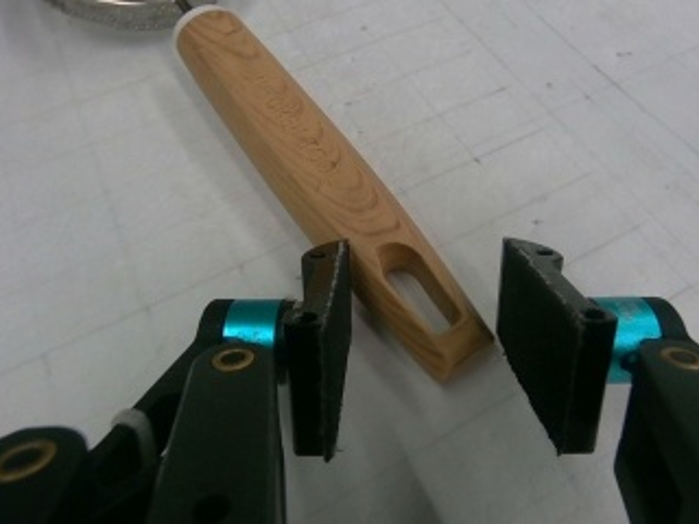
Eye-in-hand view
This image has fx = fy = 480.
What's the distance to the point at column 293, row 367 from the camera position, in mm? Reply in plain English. From the lens, the point at column 293, row 367 is about 67 millimeters away.
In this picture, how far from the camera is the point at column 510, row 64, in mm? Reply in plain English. The point at column 510, row 64 has a depth from the camera of 151 millimeters.
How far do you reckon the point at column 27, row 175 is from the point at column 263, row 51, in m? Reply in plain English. The distance of the point at column 27, row 175 from the point at column 263, row 51 is about 0.077 meters.
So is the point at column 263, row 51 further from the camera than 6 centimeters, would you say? Yes
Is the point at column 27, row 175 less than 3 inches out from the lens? No
